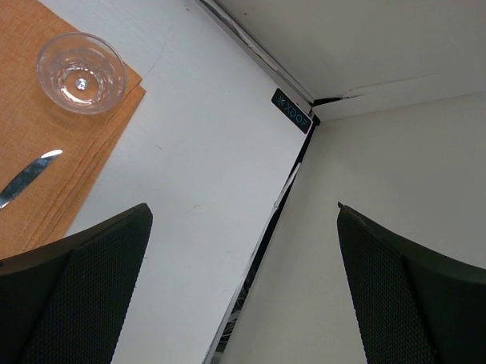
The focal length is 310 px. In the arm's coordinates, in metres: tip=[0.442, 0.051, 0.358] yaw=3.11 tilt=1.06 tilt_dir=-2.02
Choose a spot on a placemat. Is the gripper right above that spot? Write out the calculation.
Placemat: pixel (36, 127)
Where the gripper would land: (104, 194)
Offset right in the picture: about -0.079 m
Offset up in the picture: about 0.082 m
Picture right, in the arm's axes = (cos(yaw), sin(yaw)) = (cos(3.11), sin(3.11)) = (-1.000, 0.032)
Picture up, in the arm's axes = (-sin(yaw), cos(yaw)) = (-0.032, -1.000)
Move = offset right * picture right + offset up * picture up = -0.079 * (-1.000, 0.032) + 0.082 * (-0.032, -1.000) = (0.076, -0.085) m
Target = tip + move = (0.442, 0.051) + (0.076, -0.085) = (0.518, -0.034) m
Length of the move = sqrt(0.076^2 + (-0.085)^2) = 0.114 m
Lined up (within 0.02 m)? 0.114 >= 0.02, so no
